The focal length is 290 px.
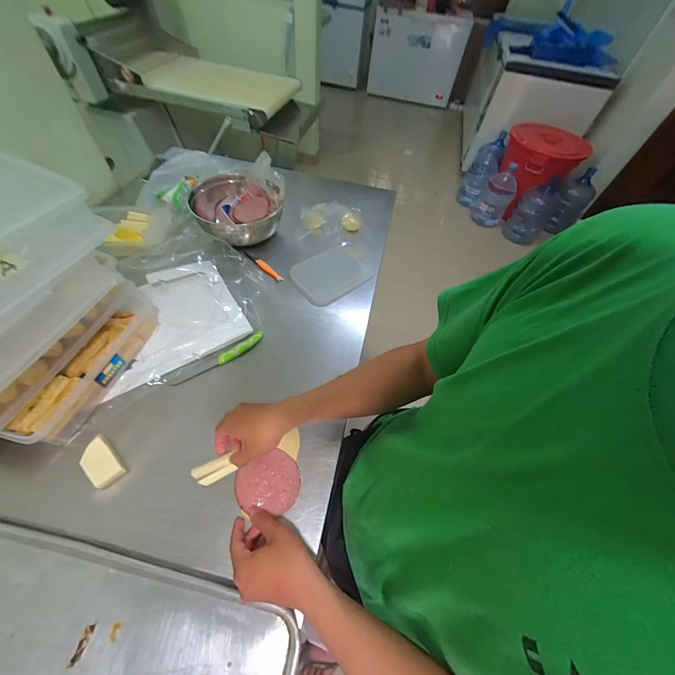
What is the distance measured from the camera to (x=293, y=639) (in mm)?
353

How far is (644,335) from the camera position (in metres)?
0.161

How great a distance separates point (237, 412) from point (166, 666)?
299 millimetres

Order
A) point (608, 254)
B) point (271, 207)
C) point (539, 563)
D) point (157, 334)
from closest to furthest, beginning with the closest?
point (539, 563) < point (608, 254) < point (157, 334) < point (271, 207)

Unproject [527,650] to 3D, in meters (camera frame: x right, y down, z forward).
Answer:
(0.103, 0.169, 0.157)

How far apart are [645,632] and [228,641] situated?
17.23 inches

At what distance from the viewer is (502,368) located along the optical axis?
0.224 m

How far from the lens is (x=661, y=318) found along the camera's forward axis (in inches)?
6.28

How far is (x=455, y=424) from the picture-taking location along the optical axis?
253 mm

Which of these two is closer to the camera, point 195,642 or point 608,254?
point 608,254

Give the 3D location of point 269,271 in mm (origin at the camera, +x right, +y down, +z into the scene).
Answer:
(-167, -162, 711)

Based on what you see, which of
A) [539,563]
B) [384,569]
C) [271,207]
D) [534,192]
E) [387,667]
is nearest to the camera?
[539,563]

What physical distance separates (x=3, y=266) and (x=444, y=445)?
0.528m

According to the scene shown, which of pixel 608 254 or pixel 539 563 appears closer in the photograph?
pixel 539 563

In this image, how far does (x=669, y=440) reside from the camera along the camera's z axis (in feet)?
0.438

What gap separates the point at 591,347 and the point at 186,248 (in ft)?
2.462

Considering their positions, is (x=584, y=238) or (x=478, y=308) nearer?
(x=584, y=238)

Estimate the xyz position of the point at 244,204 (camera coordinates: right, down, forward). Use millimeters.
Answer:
(-257, -369, 805)

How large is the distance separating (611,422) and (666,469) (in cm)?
2.7

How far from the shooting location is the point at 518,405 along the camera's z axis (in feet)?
0.662

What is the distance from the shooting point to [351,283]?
0.728 m

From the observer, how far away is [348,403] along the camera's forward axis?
16.65 inches

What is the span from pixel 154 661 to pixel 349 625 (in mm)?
250
